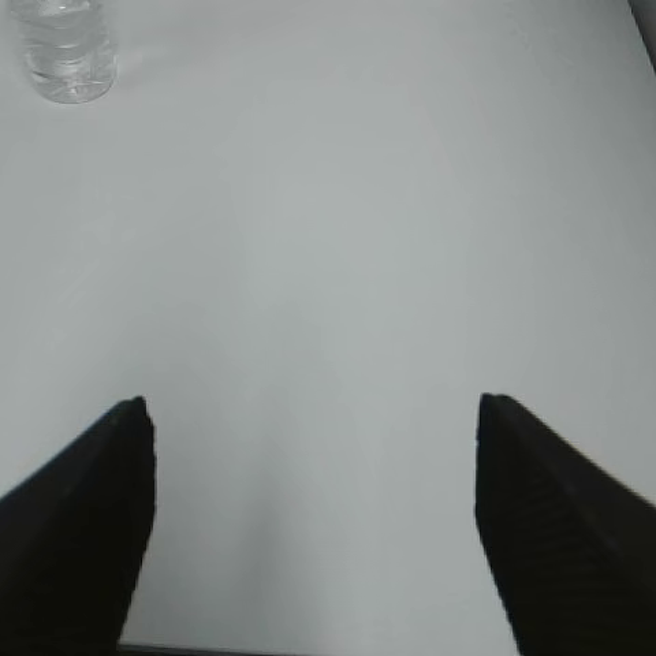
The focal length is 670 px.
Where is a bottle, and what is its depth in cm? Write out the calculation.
Pixel: (69, 48)
Opposite edges: (23, 51), (115, 51)
Size in pixels = 115 - 23 = 92 px
True size: about 6.3 cm
Depth = focal length * true size / size in pixels = 670 * 6.3 / 92 = 45.9 cm
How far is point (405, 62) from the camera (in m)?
0.555
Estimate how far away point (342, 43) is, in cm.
56.5
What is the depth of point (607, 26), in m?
0.609
